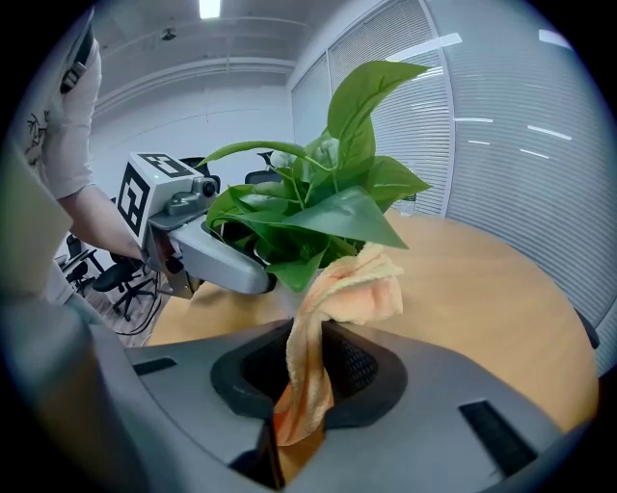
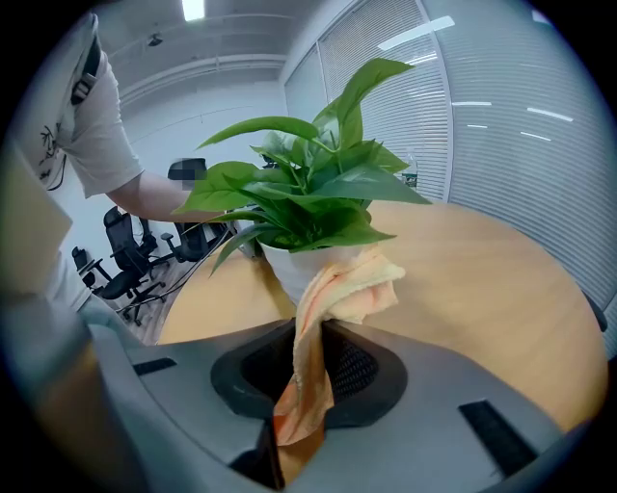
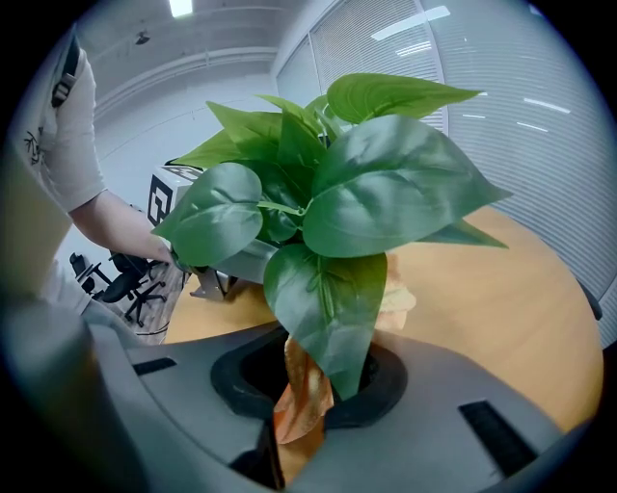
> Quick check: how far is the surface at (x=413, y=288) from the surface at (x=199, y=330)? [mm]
303 millimetres
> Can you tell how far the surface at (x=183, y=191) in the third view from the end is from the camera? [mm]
The surface at (x=183, y=191) in the third view from the end sits about 126 millimetres away.
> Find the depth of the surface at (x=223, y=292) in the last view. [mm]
About 164 millimetres.
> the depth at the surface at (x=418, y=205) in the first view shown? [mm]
The depth is 773 millimetres.
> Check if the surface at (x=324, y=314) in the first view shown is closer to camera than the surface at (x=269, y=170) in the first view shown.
yep
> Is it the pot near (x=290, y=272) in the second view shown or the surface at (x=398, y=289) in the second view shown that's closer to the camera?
The pot near (x=290, y=272) in the second view shown is in front.
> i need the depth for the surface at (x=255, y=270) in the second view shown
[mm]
263 millimetres from the camera.
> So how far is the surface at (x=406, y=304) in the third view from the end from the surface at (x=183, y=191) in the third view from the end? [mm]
About 319 millimetres apart.
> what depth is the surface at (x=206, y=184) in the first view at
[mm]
Around 142 millimetres.
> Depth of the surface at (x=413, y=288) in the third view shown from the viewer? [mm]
Close to 172 millimetres.
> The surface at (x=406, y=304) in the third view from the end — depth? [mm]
Around 180 millimetres.
